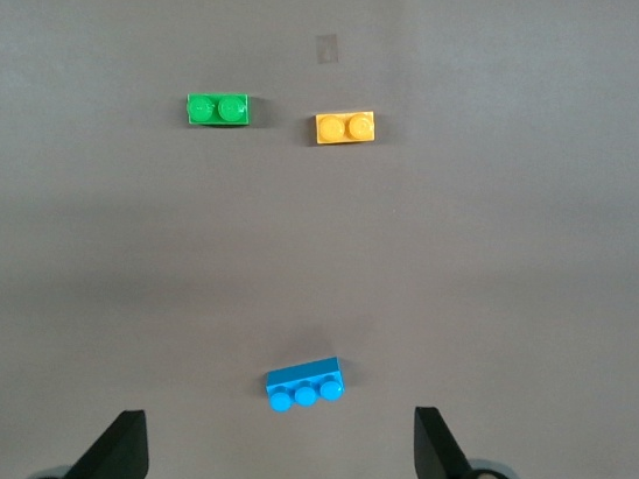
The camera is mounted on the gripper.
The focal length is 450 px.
Input: Is the surface at (421, 75) out past 10 inches from the camera? Answer yes or no.
Output: yes
Input: Range to the surface at (112, 377)? Round it.
Output: 23 inches
Input: Are the camera and the surface at (381, 198) separated by more than 12 inches? Answer yes or no.
Output: yes
Input: Does the surface at (561, 279) sit beyond the 50 inches mark from the camera? Answer yes or no.
Output: no
Input: Is the surface at (161, 180) or is the surface at (187, 441) the farther one from the camera?
Output: the surface at (187, 441)
Input: From the surface at (421, 75), how far is the surface at (381, 198)? Round it.
Output: 6 inches
Input: Report the depth value at the surface at (92, 471). Round it.
Output: 4 inches
